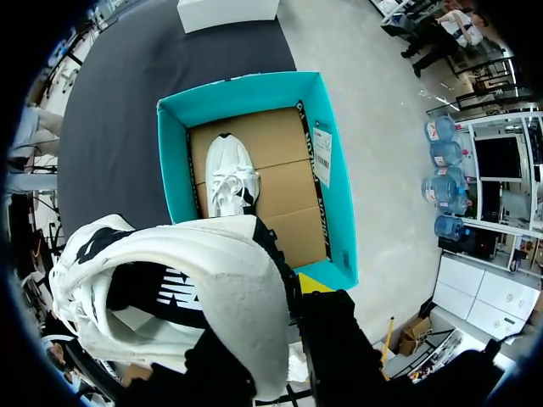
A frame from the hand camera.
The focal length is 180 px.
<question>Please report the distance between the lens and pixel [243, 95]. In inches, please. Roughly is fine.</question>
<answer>Estimated at 11in.</answer>
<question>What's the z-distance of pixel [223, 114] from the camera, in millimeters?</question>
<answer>Around 333mm.</answer>
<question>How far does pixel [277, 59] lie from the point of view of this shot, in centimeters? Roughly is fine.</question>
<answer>Looks like 37cm.</answer>
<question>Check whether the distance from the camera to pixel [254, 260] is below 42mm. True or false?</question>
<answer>false</answer>
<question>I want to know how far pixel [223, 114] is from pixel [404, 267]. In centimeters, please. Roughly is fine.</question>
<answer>Straight line: 205cm.</answer>
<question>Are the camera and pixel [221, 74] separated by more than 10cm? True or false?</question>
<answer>true</answer>
